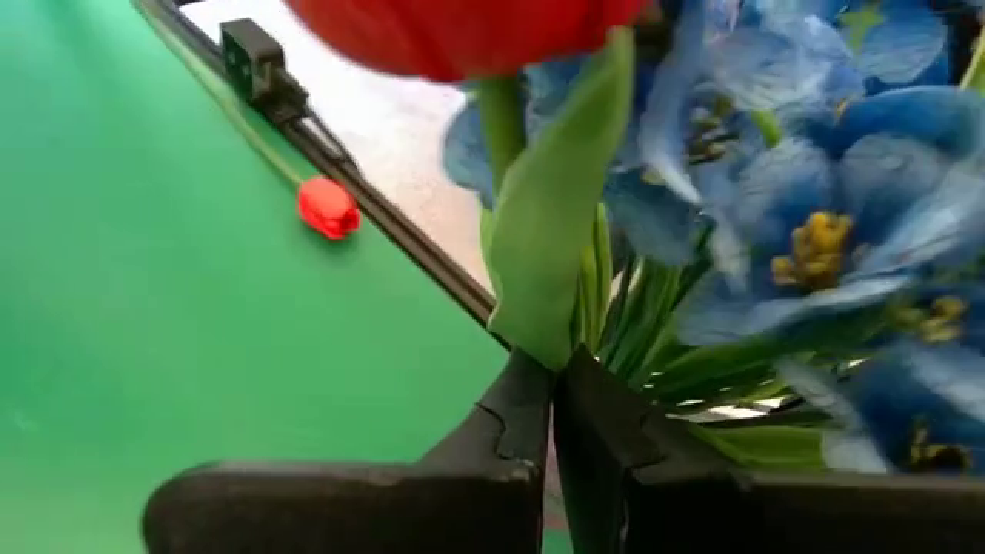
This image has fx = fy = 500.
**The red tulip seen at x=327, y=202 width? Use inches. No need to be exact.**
Approx. 2 inches.

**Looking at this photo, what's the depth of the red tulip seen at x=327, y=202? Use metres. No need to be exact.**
Approx. 0.35 metres.

